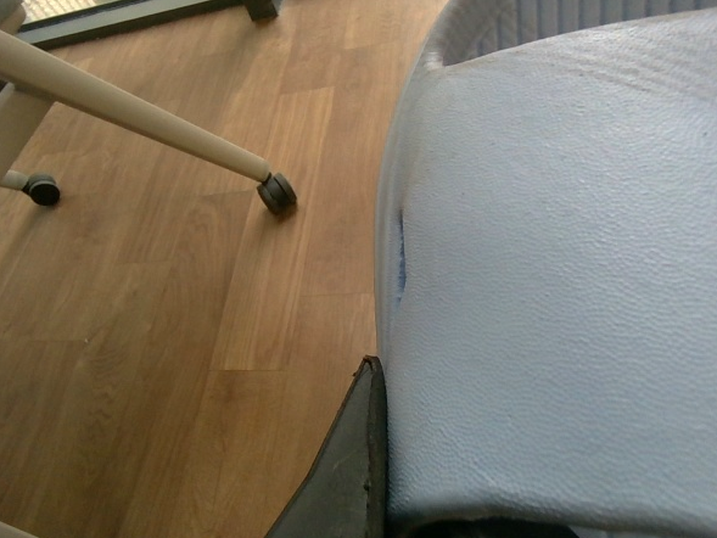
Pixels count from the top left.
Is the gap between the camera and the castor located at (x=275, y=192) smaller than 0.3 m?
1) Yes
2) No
2
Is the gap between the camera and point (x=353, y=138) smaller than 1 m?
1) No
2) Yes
2
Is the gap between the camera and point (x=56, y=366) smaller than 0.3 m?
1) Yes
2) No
2
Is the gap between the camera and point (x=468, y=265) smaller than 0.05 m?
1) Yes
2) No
2
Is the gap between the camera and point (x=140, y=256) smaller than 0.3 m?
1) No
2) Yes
1
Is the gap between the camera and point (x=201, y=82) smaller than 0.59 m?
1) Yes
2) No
2
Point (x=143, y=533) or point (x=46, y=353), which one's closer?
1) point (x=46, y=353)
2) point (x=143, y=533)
2
